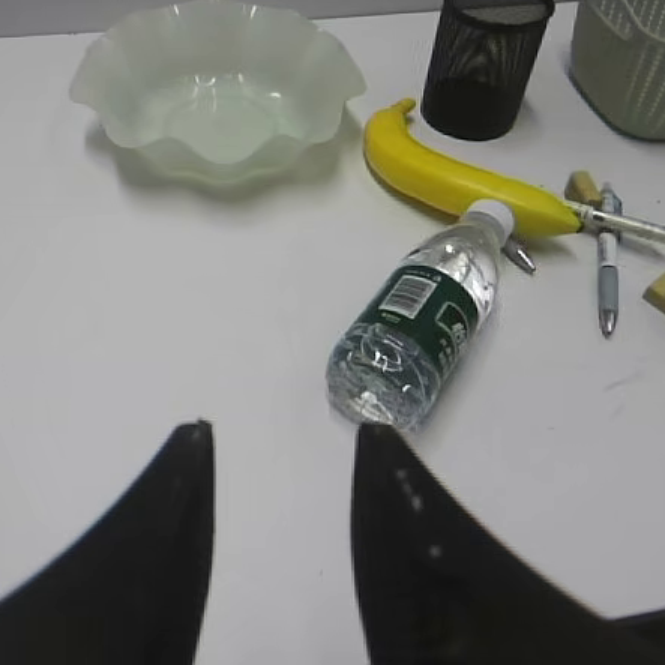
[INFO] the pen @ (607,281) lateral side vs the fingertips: Right
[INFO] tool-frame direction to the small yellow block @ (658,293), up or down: Down
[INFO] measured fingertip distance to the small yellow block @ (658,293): 423 mm
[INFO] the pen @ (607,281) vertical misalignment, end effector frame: Down: 96 mm
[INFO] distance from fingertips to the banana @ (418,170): 421 mm
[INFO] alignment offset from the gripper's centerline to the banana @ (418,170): Right: 100 mm / down: 39 mm
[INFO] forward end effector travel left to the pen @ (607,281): 341 mm
